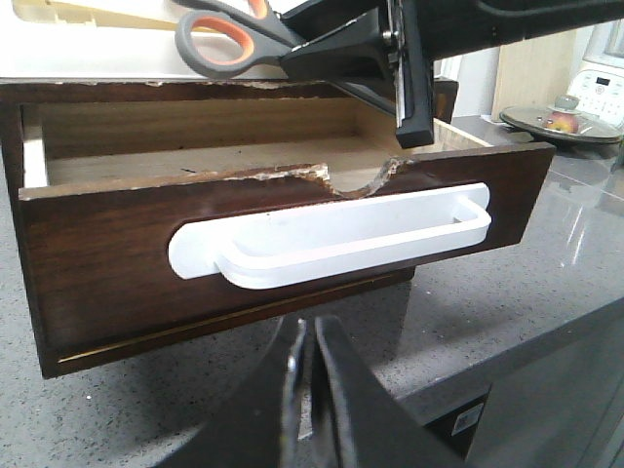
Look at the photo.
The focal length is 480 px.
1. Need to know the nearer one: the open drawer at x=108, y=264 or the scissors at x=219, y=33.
The open drawer, by the look of it.
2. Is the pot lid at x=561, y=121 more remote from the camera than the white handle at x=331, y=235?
yes
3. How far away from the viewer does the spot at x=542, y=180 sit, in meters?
Estimated at 0.33 meters.
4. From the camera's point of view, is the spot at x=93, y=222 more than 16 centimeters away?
yes
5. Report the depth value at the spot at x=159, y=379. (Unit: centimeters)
Roughly 36 centimeters.
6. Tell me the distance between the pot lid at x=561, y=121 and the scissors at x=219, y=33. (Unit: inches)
41 inches
